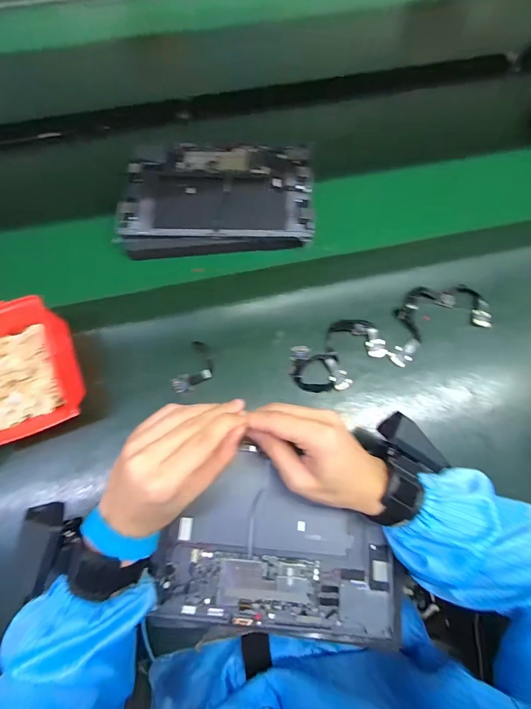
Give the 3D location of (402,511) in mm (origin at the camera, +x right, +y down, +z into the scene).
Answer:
(121, 139, 301)

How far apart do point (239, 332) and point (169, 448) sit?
199 mm

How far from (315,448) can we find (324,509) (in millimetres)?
111

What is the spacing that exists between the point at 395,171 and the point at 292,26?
1.190 ft

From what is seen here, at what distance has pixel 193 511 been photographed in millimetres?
343

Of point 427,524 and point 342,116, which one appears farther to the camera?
point 342,116

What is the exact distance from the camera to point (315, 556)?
33.1cm

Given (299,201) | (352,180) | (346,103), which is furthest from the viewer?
(352,180)

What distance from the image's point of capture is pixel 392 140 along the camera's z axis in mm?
738

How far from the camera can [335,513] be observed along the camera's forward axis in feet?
1.134

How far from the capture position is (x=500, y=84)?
59.0 cm

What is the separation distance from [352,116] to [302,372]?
0.641 meters

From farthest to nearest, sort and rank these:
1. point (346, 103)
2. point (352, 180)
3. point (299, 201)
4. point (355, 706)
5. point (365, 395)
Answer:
1. point (352, 180)
2. point (346, 103)
3. point (299, 201)
4. point (365, 395)
5. point (355, 706)

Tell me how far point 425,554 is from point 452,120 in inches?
29.42

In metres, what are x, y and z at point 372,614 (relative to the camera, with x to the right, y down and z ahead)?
(0.100, 0.242, 0.314)

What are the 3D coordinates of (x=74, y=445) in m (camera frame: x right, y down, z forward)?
(-0.215, 0.103, 0.383)

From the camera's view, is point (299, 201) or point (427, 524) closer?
point (427, 524)

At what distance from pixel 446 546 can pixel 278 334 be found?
270 millimetres

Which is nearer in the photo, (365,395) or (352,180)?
(365,395)

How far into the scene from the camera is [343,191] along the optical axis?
0.833 metres

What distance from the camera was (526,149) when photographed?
1.914ft

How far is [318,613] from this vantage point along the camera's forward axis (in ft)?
1.033

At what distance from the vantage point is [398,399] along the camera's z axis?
41.1cm
